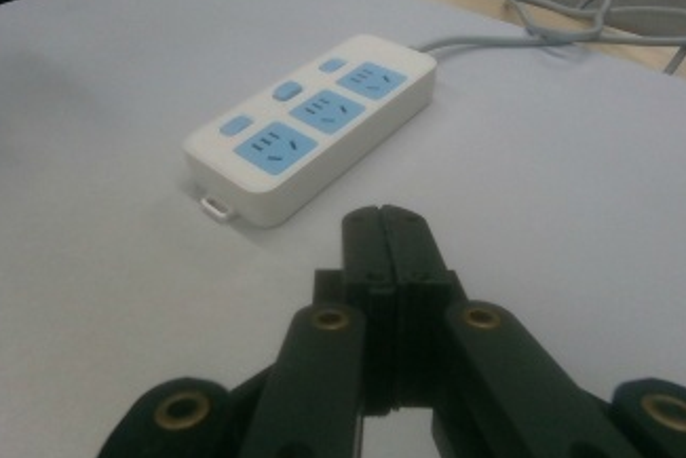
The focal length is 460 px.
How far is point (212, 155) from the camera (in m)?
0.244
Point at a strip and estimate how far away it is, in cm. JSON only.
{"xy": [315, 134], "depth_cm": 25.4}
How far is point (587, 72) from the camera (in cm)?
34.3
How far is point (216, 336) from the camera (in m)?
0.205
